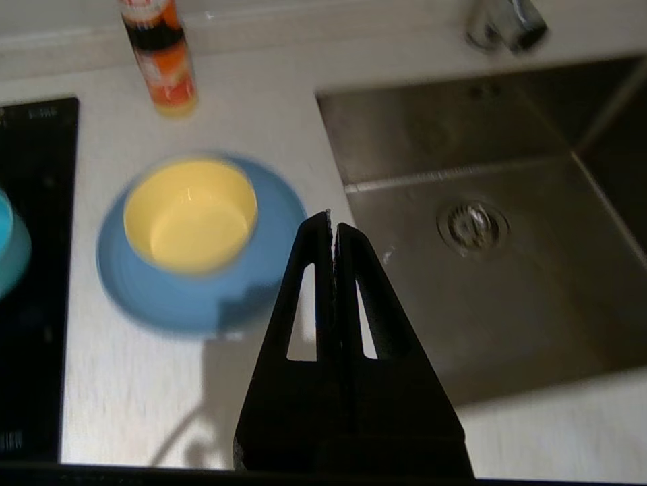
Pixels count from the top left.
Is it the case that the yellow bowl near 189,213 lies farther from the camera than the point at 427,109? No
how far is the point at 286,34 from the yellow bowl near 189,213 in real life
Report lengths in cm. Straight line: 31.3 cm.
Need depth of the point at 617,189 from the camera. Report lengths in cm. The depth is 74.0 cm.
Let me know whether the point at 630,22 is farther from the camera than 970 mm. No
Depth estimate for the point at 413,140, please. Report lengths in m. Roughly 0.677 m from the viewpoint.
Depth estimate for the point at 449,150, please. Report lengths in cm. Roughly 71.4 cm.
